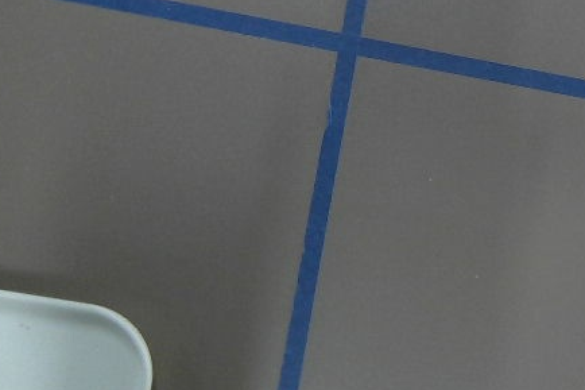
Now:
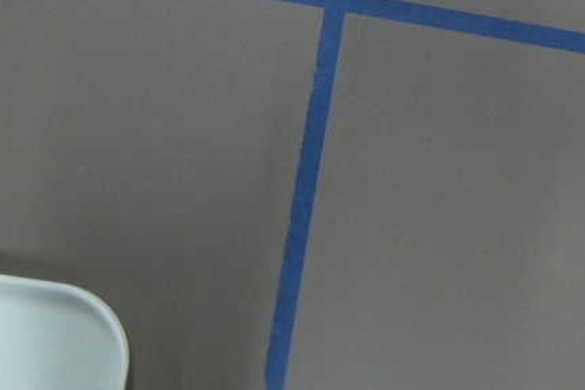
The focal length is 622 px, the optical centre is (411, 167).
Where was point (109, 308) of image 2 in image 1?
[135, 327]
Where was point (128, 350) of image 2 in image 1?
[152, 366]
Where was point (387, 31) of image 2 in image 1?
[395, 74]
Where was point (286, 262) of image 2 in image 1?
[299, 286]
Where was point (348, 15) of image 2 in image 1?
[360, 58]
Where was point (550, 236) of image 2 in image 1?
[543, 264]
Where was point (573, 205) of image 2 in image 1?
[564, 236]
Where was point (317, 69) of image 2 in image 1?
[330, 108]
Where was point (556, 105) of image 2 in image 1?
[549, 143]
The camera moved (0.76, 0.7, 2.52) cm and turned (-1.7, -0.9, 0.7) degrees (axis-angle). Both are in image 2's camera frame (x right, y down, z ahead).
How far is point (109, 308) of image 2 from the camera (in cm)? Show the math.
Match in image 1: (135, 327)
Lens distortion: small
With the camera's turn undone = (135, 327) rotated by (1.7, 0.9, -0.7) degrees = (150, 310)
Parallax in x = 150 - 109 = 41 px
Pixels from centre = 150 - 411 = -261 px
Depth = (focal length · move right - pixels from centre · move ahead) / parallax = (622 · 0.76 - (-261) · 2.52) / 41 = (472.72 - (-657.72)) / 41 = 1130.44 / 41 = 27.6 cm
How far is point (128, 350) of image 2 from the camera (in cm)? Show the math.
Match in image 1: (152, 366)
Lens distortion: small
With the camera's turn undone = (152, 366) rotated by (1.7, 0.9, -0.7) degrees = (168, 348)
Parallax in x = 168 - 128 = 40 px
Pixels from centre = 168 - 411 = -243 px
Depth = (focal length · move right - pixels from centre · move ahead) / parallax = (622 · 0.76 - (-243) · 2.52) / 40 = (472.72 - (-612.36)) / 40 = 1085.08 / 40 = 27.1 cm
